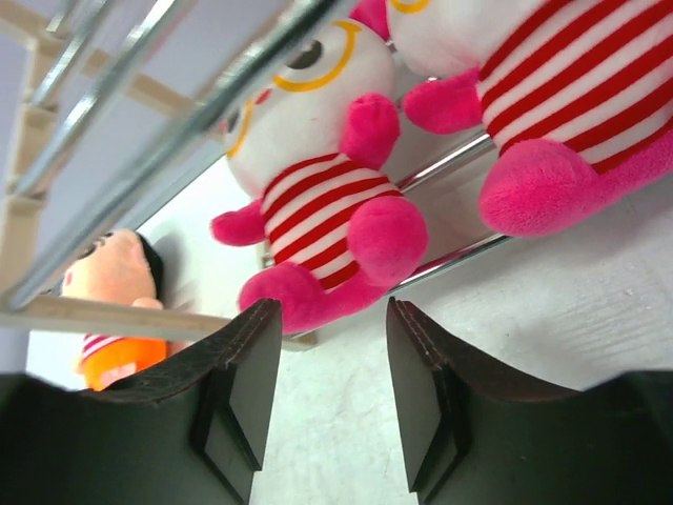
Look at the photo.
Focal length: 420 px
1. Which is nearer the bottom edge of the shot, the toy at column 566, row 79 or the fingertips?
The fingertips
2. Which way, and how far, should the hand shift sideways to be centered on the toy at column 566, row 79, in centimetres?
Right 9.0 centimeters
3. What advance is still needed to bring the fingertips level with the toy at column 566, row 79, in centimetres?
About 6.6 centimeters
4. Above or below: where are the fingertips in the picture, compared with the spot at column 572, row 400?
Above
